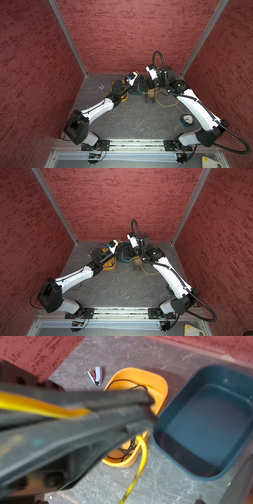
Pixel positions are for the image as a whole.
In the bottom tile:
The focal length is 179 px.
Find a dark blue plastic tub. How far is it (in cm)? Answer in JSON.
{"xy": [211, 422], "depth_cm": 42.8}
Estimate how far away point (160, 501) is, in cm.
38.6
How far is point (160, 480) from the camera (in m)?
0.406
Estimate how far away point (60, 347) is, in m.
0.757
